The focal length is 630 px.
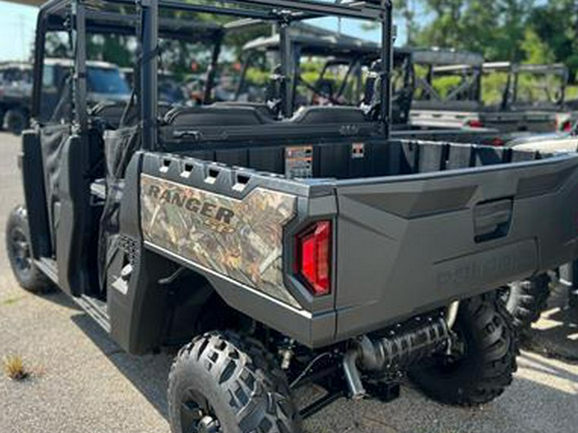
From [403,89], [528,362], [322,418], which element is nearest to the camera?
[322,418]

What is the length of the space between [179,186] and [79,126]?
130 cm

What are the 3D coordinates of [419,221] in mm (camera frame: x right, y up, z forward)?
(445, -18, 2151)

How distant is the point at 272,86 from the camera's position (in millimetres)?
4252

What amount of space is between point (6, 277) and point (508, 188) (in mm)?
4166

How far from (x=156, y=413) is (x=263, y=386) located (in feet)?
3.74

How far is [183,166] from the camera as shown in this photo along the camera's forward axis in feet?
7.87

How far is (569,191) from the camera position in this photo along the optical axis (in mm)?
2784

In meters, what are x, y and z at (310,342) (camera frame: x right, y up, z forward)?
(0.07, -0.39, 1.92)

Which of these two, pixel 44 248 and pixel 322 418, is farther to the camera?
pixel 44 248

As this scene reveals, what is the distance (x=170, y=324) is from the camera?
9.24 ft

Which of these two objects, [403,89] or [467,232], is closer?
[467,232]

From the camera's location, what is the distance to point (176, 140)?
114 inches

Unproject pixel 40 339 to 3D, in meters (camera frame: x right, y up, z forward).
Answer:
(-1.56, -0.77, 3.94)

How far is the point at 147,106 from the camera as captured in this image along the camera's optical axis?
2725mm

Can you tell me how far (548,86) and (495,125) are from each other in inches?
386

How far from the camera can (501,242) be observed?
2501 millimetres

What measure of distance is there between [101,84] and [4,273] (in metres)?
9.94

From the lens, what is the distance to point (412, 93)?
386 inches

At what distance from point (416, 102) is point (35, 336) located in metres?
9.09

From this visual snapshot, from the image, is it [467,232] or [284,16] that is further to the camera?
[284,16]

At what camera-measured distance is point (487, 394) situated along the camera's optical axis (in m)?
3.10

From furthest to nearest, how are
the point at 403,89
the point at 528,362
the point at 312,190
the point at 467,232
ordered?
the point at 403,89 > the point at 528,362 > the point at 467,232 > the point at 312,190
